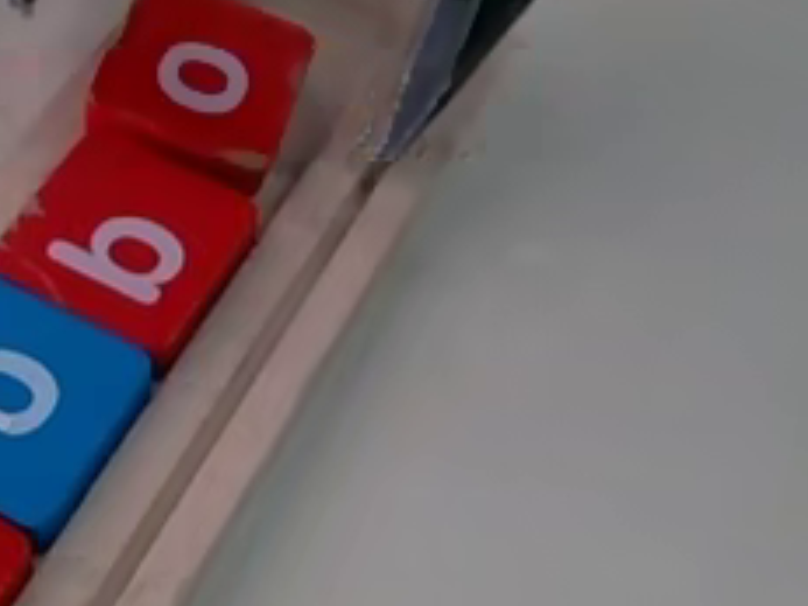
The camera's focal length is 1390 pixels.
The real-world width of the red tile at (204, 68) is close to 29 mm.
